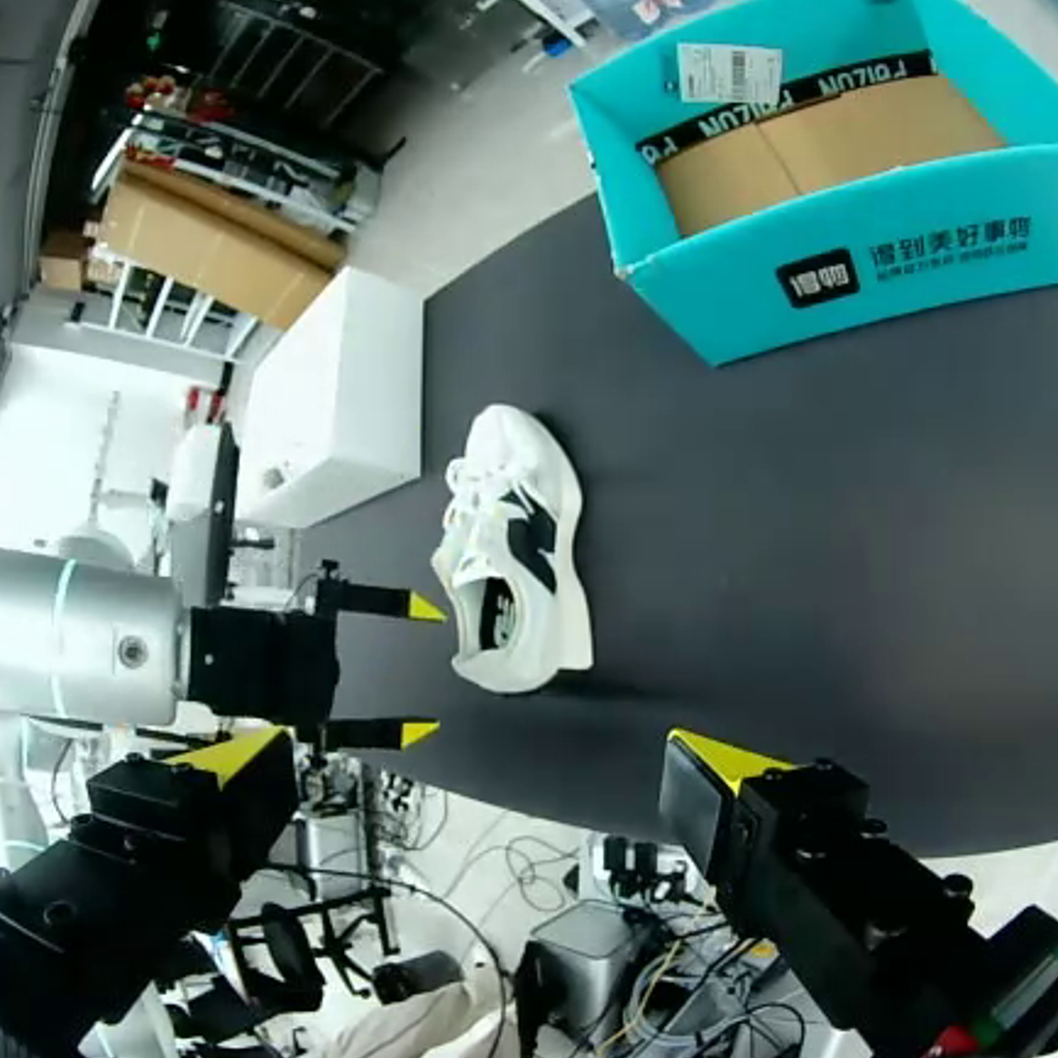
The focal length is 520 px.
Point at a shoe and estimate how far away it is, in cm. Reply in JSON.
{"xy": [516, 563], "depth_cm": 43.6}
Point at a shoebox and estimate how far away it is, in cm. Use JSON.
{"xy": [846, 248], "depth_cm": 22.1}
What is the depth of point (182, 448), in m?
1.669
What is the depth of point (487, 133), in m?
2.080
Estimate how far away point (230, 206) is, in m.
2.461
